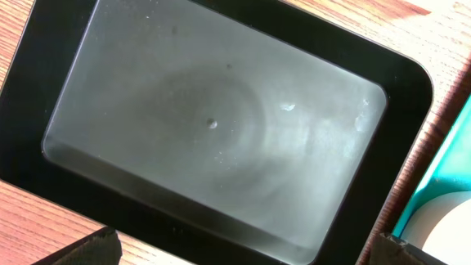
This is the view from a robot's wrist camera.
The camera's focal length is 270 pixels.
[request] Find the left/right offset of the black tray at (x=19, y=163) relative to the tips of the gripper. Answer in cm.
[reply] left by 17.3 cm
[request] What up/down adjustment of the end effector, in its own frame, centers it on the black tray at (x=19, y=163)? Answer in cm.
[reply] down by 2.7 cm
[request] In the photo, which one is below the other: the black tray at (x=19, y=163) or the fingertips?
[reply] the fingertips
